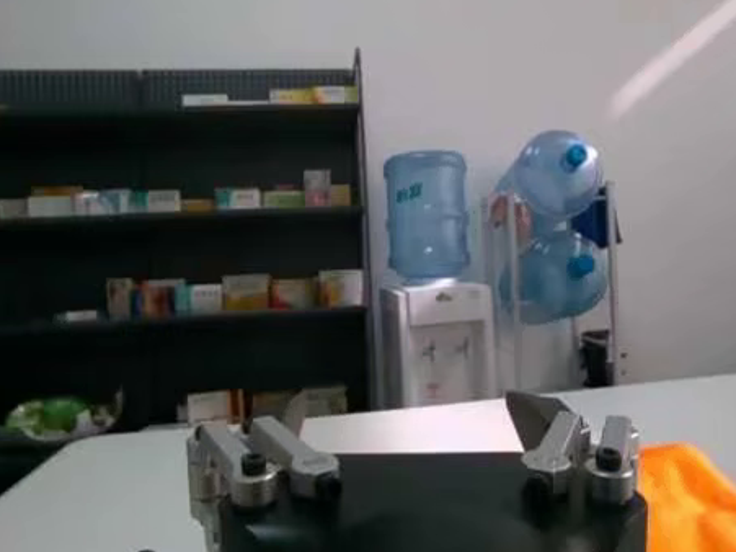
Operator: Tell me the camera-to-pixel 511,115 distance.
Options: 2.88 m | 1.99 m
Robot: 1.99 m
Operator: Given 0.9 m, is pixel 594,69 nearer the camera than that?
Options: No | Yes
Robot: No
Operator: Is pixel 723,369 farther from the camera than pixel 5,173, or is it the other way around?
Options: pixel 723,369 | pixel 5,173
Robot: pixel 723,369
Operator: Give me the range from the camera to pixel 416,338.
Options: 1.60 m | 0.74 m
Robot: 1.60 m
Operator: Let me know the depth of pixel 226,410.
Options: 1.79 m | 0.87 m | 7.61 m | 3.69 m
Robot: 1.79 m
